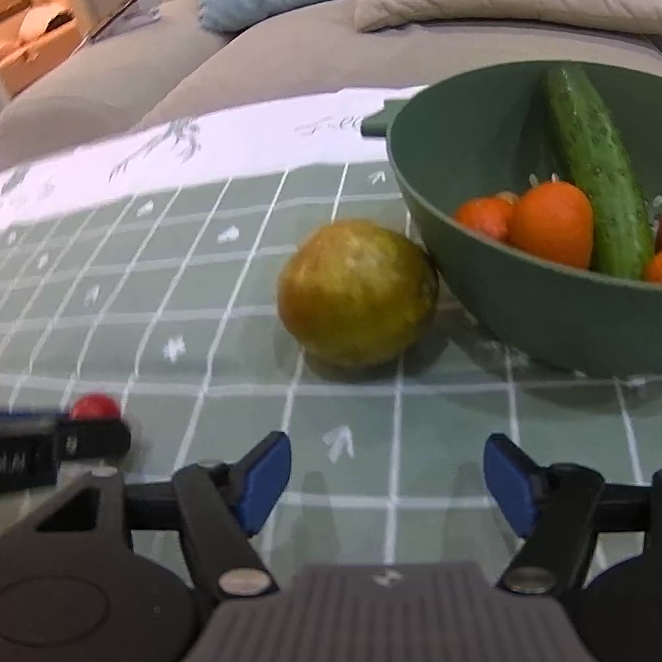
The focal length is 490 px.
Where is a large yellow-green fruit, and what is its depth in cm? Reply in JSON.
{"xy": [357, 292], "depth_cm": 18.0}
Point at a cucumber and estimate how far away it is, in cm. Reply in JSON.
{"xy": [587, 140], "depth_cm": 21.3}
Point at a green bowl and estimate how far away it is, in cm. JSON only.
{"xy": [472, 134], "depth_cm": 26.0}
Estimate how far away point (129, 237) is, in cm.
33.3
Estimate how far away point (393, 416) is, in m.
0.203
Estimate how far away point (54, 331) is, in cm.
27.4
